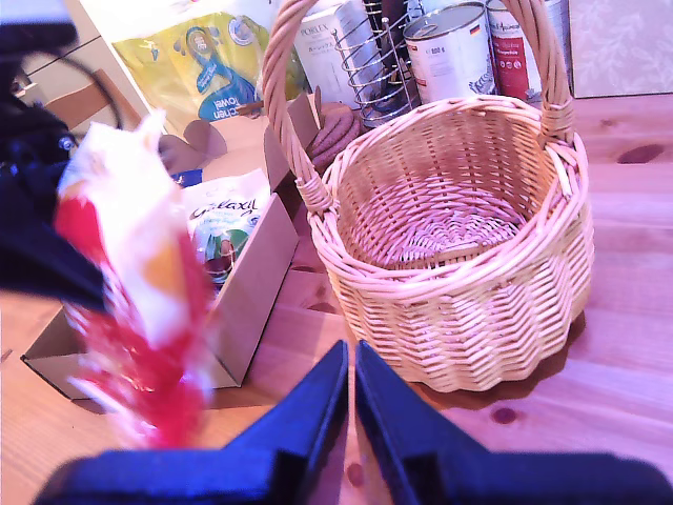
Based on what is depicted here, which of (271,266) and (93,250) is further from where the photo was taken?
(271,266)

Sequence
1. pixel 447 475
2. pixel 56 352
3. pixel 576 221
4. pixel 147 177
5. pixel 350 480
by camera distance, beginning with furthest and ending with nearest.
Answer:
pixel 56 352
pixel 350 480
pixel 576 221
pixel 147 177
pixel 447 475

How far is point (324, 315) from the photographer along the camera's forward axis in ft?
1.414

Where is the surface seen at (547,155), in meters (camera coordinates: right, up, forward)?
(0.131, 0.064, 0.307)

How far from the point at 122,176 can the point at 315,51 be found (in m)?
0.560

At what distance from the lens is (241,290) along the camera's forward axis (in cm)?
41.5

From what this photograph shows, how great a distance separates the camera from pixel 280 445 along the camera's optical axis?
0.259 feet

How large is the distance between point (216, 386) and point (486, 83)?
475 millimetres

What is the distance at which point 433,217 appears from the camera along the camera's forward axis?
438mm

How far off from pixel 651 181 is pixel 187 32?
25.87 inches

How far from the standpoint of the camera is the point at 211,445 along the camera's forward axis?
36.5 centimetres

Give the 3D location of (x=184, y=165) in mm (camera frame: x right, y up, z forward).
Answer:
(-209, 117, 626)

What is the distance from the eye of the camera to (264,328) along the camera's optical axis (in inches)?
17.54

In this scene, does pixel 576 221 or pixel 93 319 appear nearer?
pixel 93 319

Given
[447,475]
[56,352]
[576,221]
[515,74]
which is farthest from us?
[515,74]

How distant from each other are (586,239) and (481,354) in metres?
0.095

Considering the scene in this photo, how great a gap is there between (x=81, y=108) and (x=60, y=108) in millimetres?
39

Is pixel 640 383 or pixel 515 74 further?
pixel 515 74

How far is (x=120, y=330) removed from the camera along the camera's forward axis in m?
0.229

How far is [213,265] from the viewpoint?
498mm

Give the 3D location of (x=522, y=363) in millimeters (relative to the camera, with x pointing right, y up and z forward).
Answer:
(109, -66, 291)

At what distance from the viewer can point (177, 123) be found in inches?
35.43

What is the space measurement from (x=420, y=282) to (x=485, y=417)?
0.118 m
